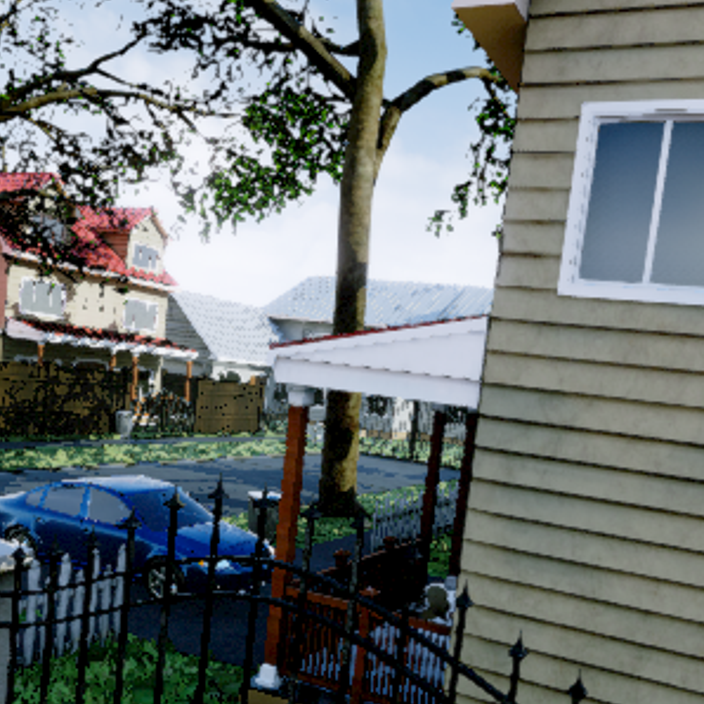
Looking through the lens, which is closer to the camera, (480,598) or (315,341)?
(480,598)

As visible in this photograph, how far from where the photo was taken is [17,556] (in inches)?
130

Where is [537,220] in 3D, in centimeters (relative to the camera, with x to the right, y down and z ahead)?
(144, -96, 577)

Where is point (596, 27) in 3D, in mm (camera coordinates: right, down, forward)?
(1816, -2313, 5682)

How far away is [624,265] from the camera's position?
17.9 feet

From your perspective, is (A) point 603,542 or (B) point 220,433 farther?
(B) point 220,433

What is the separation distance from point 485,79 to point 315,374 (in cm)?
1747

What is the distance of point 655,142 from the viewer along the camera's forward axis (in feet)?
17.8

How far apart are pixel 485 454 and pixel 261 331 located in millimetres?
41130

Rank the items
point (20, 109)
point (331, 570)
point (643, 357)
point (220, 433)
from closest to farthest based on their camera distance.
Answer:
point (643, 357) → point (331, 570) → point (20, 109) → point (220, 433)

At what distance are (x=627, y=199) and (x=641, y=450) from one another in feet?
5.99

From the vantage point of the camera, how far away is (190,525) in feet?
36.8

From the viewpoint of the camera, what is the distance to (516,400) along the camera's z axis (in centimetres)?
571

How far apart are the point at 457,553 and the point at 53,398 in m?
20.5

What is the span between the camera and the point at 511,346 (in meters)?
5.77

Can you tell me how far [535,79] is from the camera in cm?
588

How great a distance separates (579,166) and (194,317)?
123ft

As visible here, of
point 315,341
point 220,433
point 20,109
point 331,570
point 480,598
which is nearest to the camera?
point 480,598

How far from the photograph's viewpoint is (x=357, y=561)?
8.23ft

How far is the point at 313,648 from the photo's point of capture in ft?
24.1

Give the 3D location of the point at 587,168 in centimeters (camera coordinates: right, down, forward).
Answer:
(176, -131, 562)

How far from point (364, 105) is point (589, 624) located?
48.1 ft
